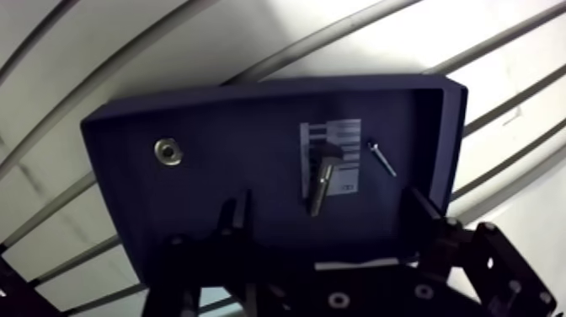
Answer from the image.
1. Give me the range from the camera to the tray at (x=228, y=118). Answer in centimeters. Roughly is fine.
Looks like 18 cm.
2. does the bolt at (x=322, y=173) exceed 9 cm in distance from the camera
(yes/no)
yes
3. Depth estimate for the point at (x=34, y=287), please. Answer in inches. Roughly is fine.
Maybe 10 in.
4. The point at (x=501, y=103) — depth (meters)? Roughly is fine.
The point at (x=501, y=103) sits about 0.18 m away.
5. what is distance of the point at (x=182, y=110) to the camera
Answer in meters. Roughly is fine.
It's about 0.18 m away.
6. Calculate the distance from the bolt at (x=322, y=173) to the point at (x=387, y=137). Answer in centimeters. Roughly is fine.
~5 cm
